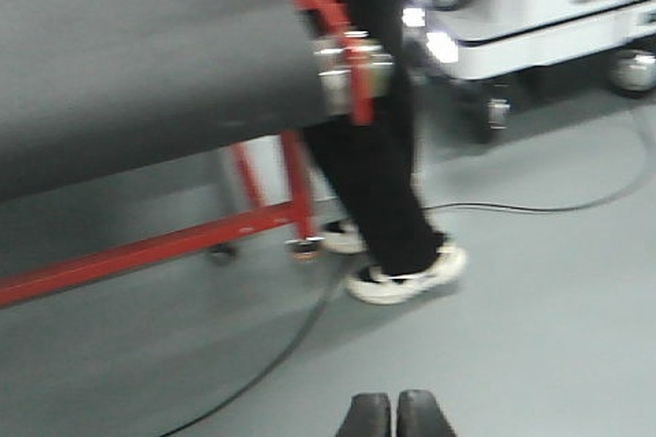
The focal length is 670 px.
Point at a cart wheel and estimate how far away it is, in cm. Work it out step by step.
Pixel: (640, 70)
Opposite edges: (639, 40), (639, 97)
Span in pixels = 97 − 40 = 57 px
Physical span ≈ 16.8 cm
Distance = focal length × physical span / span in pixels = 670 × 16.8 / 57 = 197.5 cm
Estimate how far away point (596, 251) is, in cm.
162.9
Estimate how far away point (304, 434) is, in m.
1.310
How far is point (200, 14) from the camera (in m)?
0.819
